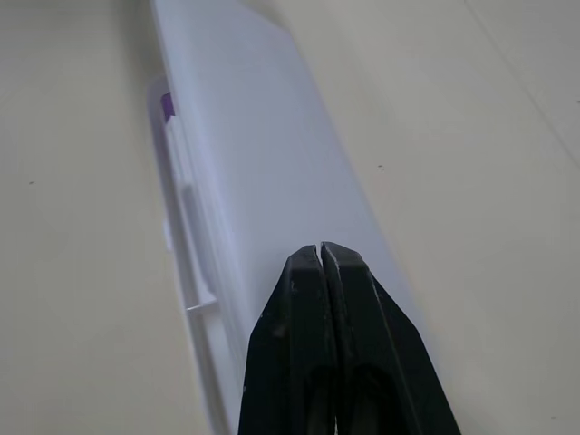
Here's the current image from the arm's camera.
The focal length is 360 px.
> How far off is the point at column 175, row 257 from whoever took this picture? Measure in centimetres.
17.7 centimetres from the camera.
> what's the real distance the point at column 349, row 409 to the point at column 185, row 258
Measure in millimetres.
It's about 131 millimetres.
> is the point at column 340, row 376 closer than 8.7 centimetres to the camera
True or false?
True
